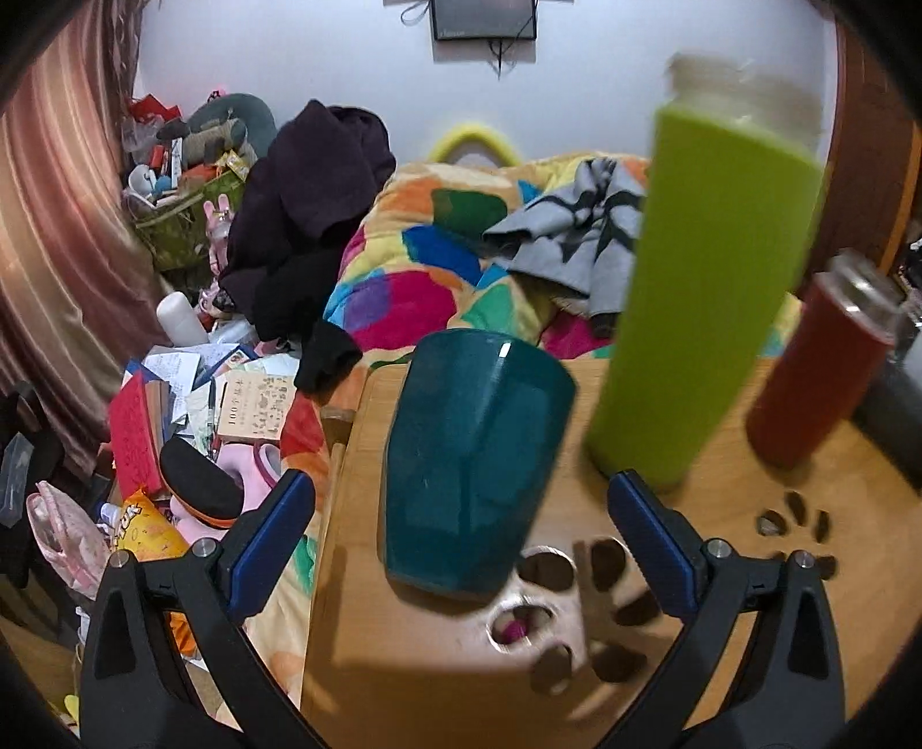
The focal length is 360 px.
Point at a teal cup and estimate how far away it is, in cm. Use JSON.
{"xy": [484, 404], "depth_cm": 11.0}
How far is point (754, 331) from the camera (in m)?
0.089
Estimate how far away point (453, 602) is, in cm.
12.7
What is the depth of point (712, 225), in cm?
7.3
